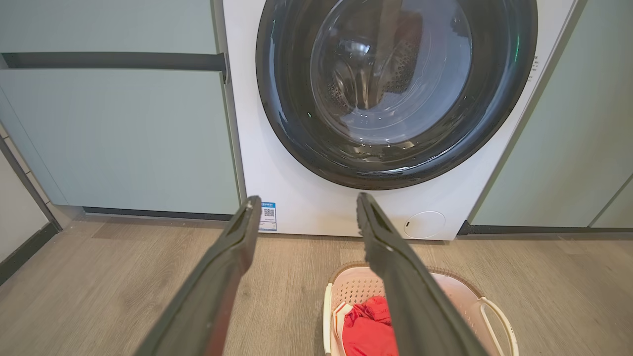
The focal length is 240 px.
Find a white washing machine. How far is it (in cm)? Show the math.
Pixel: (383, 84)
Endpoints: (236, 119), (519, 119)
Size in pixels = 519 − 236 = 283 px
Real size ≈ 60.2 cm
Distance from the camera = focal length × real size ÷ size in pixels = 240 × 60.2 ÷ 283 = 51.1 cm
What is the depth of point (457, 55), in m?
0.441
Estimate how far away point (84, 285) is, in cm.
57.4
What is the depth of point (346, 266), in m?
0.485
